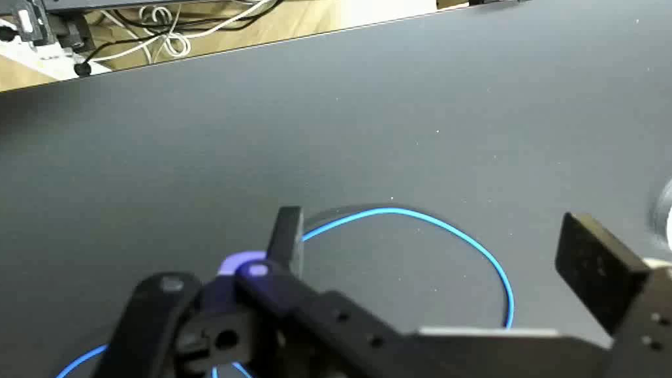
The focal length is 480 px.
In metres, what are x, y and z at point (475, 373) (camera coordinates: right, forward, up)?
(0.024, 0.084, -0.032)

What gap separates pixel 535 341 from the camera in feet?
0.31

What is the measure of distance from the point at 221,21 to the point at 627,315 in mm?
1390

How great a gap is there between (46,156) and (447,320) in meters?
0.54

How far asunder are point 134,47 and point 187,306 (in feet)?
4.51

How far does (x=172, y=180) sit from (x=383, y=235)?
0.868 ft

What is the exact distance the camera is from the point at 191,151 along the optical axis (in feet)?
1.76

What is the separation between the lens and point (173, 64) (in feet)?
1.67

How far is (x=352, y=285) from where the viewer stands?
62.6 centimetres

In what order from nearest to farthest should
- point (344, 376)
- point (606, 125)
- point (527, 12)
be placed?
point (344, 376), point (527, 12), point (606, 125)

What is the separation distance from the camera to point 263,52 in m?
0.52

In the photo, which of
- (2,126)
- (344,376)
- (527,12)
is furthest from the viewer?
(527,12)

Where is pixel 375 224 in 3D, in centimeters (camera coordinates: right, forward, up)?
(5.0, 60.9, -4.5)

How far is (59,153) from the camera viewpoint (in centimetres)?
50.8

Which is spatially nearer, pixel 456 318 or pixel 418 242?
pixel 418 242

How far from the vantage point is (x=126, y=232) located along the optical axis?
546 mm

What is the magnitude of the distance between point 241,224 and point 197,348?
0.47m

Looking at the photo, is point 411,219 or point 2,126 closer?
point 2,126

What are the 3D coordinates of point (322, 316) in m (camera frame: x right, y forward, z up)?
(-0.003, 0.092, -0.024)

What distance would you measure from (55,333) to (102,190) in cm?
18.1

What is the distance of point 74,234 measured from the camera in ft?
1.75

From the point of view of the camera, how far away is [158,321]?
0.10 m

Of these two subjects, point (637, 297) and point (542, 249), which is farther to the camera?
point (542, 249)
